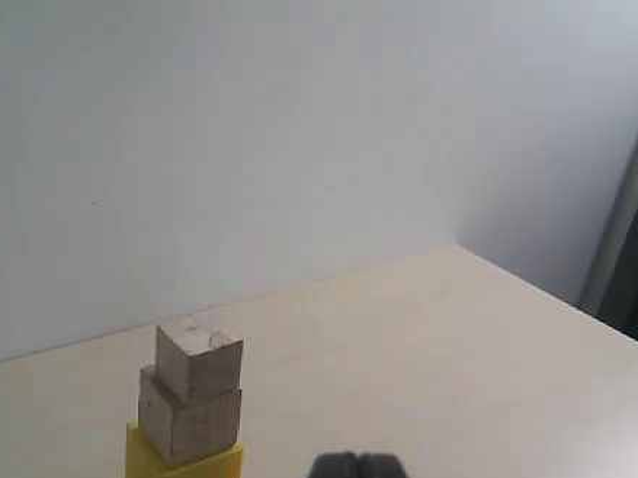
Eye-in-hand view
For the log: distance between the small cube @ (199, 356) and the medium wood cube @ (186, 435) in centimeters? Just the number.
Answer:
6.0
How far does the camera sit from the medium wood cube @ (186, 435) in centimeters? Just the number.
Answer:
45.8
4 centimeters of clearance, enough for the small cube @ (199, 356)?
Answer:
No
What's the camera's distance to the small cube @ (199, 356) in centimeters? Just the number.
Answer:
43.1
